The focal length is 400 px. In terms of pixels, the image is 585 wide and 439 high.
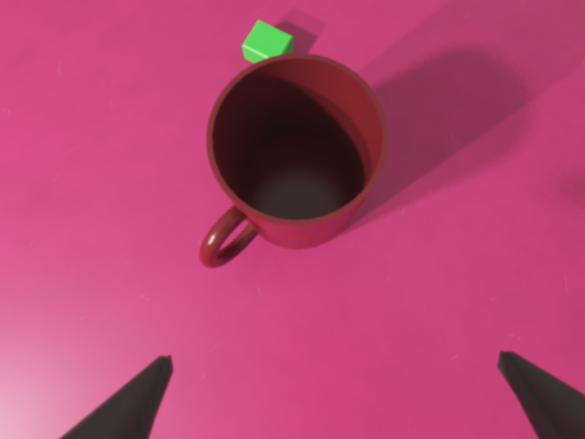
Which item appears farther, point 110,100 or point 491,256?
point 110,100

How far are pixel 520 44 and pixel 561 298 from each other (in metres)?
0.197

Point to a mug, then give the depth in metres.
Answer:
(292,152), 0.303 metres

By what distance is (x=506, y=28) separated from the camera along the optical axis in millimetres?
323

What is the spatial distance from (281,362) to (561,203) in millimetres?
235

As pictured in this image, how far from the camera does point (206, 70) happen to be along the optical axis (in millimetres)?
321

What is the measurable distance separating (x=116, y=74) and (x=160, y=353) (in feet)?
0.719

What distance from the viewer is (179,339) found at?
0.933 feet

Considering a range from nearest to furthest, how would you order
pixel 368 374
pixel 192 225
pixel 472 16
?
pixel 368 374 < pixel 192 225 < pixel 472 16

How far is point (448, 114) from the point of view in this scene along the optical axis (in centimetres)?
31.1

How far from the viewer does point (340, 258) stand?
293mm

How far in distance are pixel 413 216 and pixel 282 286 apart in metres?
0.109

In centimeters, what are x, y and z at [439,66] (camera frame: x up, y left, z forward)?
(12.0, -11.5, 31.8)

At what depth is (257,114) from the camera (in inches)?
9.87

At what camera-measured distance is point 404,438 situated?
0.270 metres

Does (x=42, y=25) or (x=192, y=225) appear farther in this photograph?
(x=42, y=25)

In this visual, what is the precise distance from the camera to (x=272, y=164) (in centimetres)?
30.2

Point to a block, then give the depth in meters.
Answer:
(266, 42), 0.304 meters

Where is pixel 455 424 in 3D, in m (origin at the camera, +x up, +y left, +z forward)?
(-0.139, -0.110, 0.271)
